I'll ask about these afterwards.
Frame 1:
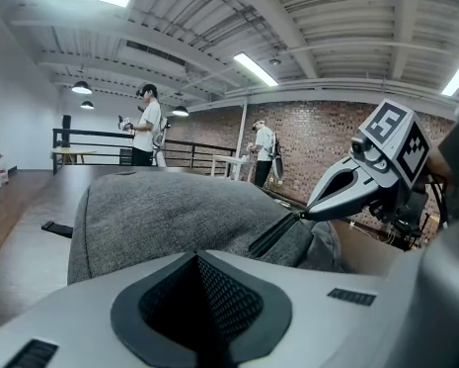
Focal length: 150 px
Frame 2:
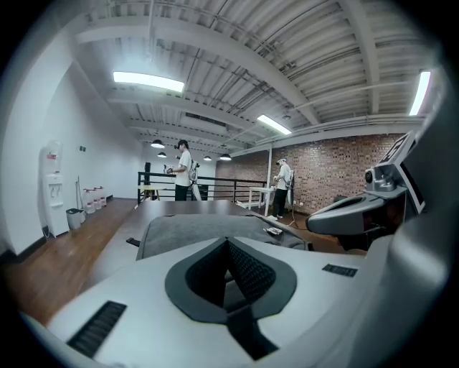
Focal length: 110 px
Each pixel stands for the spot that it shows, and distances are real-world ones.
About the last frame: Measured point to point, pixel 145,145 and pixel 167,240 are 6.92 metres apart.
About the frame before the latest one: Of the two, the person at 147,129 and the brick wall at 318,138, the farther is the brick wall.
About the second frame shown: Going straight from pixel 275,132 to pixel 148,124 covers 5.34 metres.
